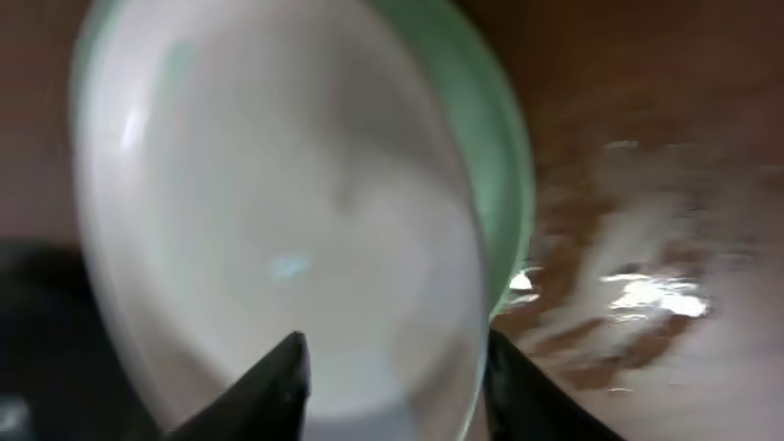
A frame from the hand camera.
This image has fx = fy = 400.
The lateral move that lines the hand up with the white plate at 282,210 is 2.0 in left.
For the fingertips to be even with the white plate at 282,210, the arm must advance 3.9 in.
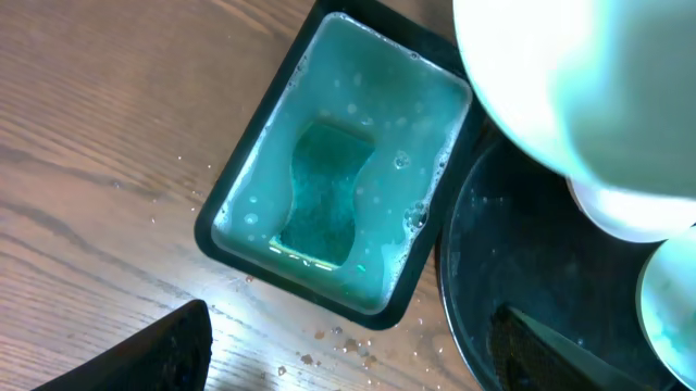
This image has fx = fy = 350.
The lateral move that lines the hand up with the rectangular tray at 262,130 is 3.2 in left.
For the fingertips to be even with the rectangular tray at 262,130, the arm must advance 9.9 in.
